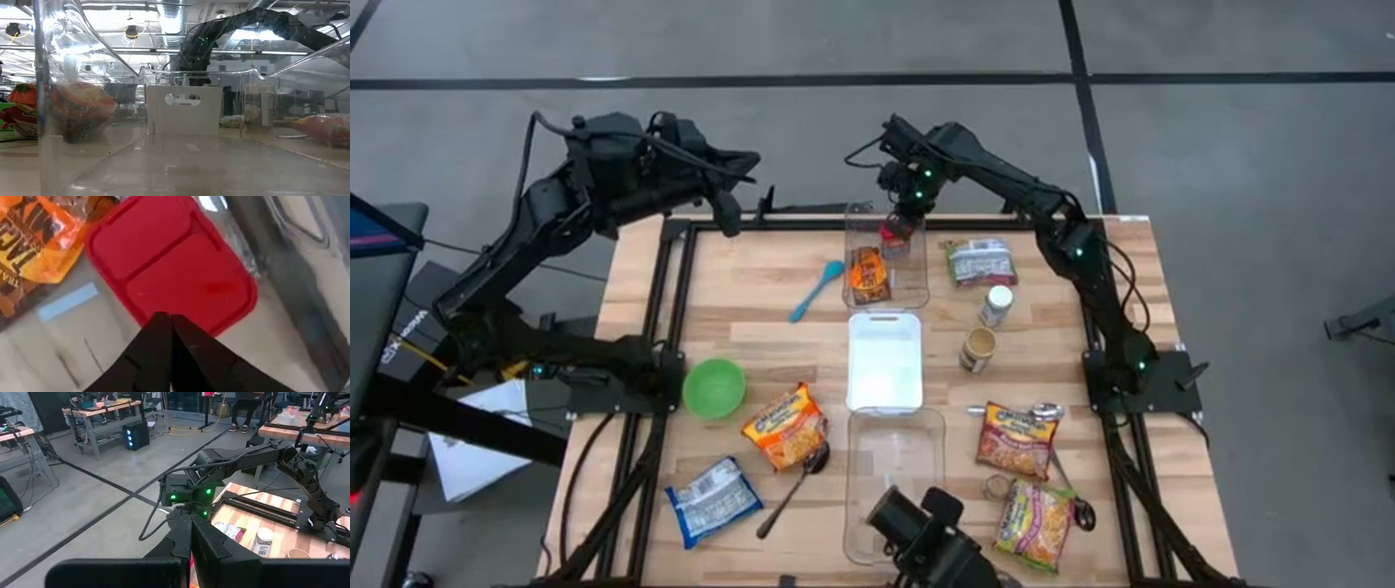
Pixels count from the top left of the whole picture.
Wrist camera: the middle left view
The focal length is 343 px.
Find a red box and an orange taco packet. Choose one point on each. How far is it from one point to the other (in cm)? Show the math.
Red box: pixel (172, 273), depth: about 13.2 cm
Orange taco packet: pixel (27, 226), depth: about 21.3 cm
Gap across the image: about 8.8 cm
Depth gap = 21.3 - 13.2 = 8.1 cm
Straight-line distance = sqrt(gap across the image^2 + depth gap^2) = sqrt(8.8^2 + 8.1^2) = 12.0 cm
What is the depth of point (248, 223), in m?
0.201
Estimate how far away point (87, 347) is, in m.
0.229
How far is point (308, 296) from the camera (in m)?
0.194
